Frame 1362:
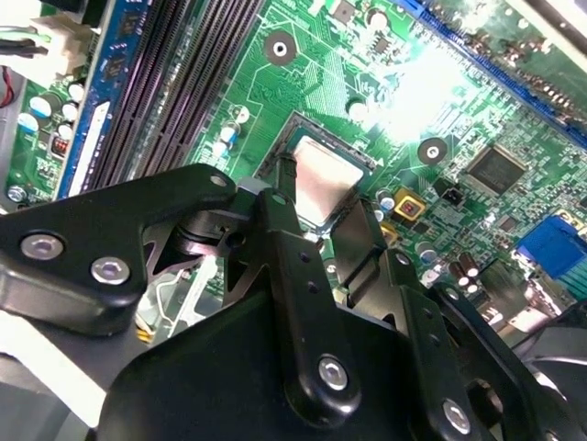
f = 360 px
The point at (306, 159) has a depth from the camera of 152 mm.
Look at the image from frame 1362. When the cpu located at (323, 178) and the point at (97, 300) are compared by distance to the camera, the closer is the point at (97, 300).
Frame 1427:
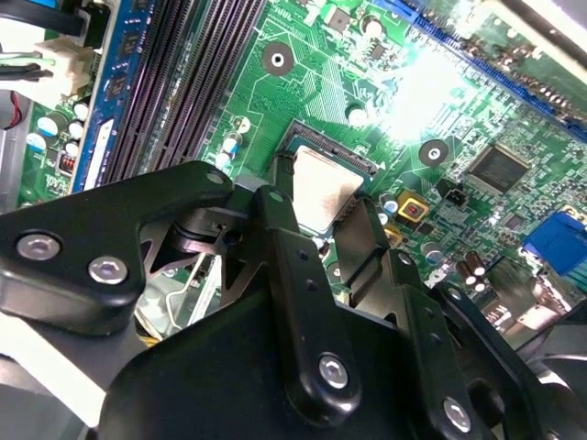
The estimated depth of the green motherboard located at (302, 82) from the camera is 142 mm.
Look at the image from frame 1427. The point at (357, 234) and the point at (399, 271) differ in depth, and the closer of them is the point at (399, 271).
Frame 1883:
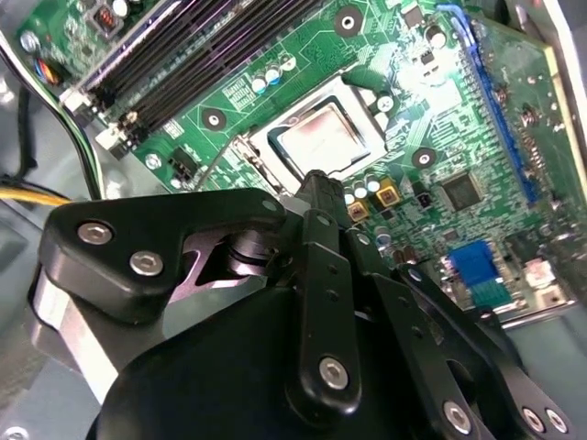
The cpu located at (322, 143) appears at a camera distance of 176 mm.
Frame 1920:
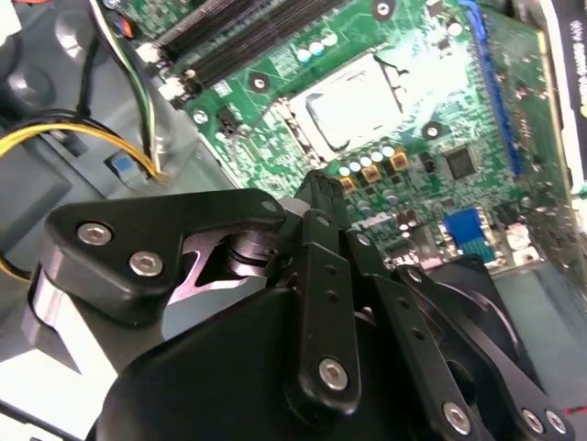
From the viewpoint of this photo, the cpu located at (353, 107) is 208 mm away.
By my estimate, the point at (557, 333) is 198 mm from the camera.
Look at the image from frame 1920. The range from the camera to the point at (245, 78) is 209 mm.
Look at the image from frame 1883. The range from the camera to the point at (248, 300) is 81 mm.
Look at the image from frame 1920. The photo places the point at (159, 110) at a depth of 235 mm.
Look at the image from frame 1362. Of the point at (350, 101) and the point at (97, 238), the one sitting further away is the point at (350, 101).
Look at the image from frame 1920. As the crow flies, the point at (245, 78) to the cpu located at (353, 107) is 64 mm.
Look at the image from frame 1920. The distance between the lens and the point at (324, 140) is 222 mm.
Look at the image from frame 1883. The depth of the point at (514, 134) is 152 mm.
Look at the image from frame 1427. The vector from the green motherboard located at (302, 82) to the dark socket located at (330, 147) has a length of 28 mm.
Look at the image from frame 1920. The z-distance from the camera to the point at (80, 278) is 69 mm.
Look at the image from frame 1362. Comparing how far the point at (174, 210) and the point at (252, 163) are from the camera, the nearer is the point at (174, 210).
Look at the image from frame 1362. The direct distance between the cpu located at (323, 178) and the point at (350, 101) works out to 33 mm.
